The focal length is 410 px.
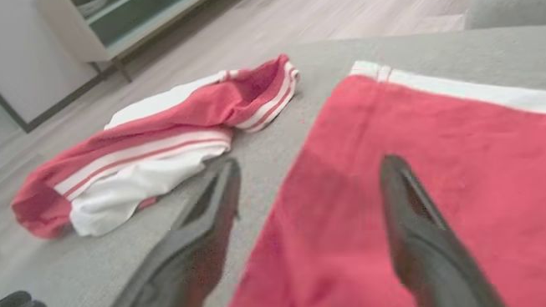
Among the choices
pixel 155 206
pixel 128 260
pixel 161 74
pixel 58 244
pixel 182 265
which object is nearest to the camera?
pixel 182 265

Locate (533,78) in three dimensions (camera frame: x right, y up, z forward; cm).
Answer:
(16.4, 4.7, 24.4)

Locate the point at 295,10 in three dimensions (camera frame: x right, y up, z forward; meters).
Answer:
(0.103, 0.652, 1.845)

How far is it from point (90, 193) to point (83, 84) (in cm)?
213.8

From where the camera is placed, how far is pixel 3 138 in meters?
2.283

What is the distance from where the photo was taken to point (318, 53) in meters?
0.439

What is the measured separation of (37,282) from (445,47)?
386 millimetres

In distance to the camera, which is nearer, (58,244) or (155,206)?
(155,206)

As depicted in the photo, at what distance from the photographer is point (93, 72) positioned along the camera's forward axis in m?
2.280

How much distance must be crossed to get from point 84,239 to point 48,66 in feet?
6.863

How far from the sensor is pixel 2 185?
1711 millimetres

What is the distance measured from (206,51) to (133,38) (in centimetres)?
39.5

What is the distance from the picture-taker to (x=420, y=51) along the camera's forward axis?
345 millimetres

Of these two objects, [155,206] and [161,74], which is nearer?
[155,206]

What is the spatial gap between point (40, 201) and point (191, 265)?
35.1 centimetres

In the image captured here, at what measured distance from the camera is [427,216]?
8.2 centimetres

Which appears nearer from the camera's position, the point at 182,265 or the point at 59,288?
the point at 182,265

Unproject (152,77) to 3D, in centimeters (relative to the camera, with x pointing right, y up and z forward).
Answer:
(-56.4, 36.2, 197.5)

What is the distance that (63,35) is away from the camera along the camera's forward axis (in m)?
2.080

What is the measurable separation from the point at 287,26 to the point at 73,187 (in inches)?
59.30

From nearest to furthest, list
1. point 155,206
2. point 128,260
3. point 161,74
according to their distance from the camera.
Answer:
point 128,260 < point 155,206 < point 161,74

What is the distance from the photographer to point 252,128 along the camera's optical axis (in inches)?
13.84

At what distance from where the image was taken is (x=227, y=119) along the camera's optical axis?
1.144 ft
